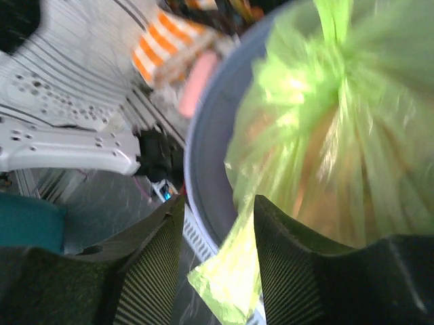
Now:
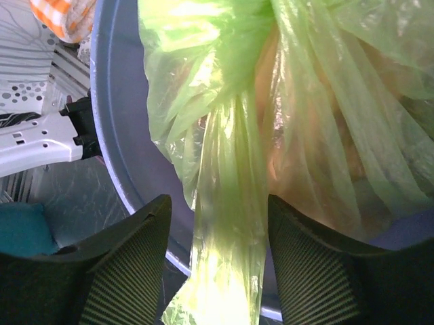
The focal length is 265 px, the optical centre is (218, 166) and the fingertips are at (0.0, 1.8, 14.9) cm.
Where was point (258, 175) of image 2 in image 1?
[291, 195]
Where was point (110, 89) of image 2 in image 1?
[203, 127]
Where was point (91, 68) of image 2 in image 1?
[197, 108]
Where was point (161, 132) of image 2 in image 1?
[238, 157]
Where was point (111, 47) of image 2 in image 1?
[216, 98]
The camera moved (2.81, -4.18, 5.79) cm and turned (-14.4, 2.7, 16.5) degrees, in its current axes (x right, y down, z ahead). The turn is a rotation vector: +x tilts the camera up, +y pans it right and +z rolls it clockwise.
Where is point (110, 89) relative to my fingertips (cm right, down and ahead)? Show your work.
In image 1: (203, 127)
Lens distortion: small
Corrected for the turn = (203, 127) rotated by (14.4, -2.7, -16.5) degrees = (168, 64)
Disparity in x = 168 - 110 = 58 px
Pixels from centre = 168 - 218 = -50 px
Depth = (focal length · move right - pixels from centre · move ahead) / disparity = (265 · 2.81 - (-50) · 5.79) / 58 = (744.65 - (-289.5)) / 58 = 1034.15 / 58 = 17.8 cm
Right of the camera = (x - centre x) · depth / focal length = (110 - 218) · 17.8 / 265 = -7.3 cm
Down from the camera = (y - centre y) · depth / focal length = (89 - 166) · 17.8 / 265 = -5.2 cm
Offset = (right, down, depth) - fingertips = (-7.3, -5.2, 17.8) - (0.0, 1.8, 14.9) = (-7.3, -7.0, 2.9) cm
Between the fingers? no
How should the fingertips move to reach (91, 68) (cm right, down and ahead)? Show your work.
In image 1: (197, 108)
Lens distortion: small
Corrected for the turn = (197, 108) rotated by (14.4, -2.7, -16.5) degrees = (155, 44)
Disparity in x = 155 - 91 = 64 px
Pixels from centre = 155 - 218 = -63 px
Depth = (focal length · move right - pixels from centre · move ahead) / disparity = (265 · 2.81 - (-63) · 5.79) / 64 = (744.65 - (-364.77)) / 64 = 1109.42 / 64 = 17.3 cm
Right of the camera = (x - centre x) · depth / focal length = (91 - 218) · 17.3 / 265 = -8.3 cm
Down from the camera = (y - centre y) · depth / focal length = (68 - 166) · 17.3 / 265 = -6.4 cm
Offset = (right, down, depth) - fingertips = (-8.3, -6.4, 17.3) - (0.0, 1.8, 14.9) = (-8.3, -8.2, 2.4) cm
Between the fingers? no
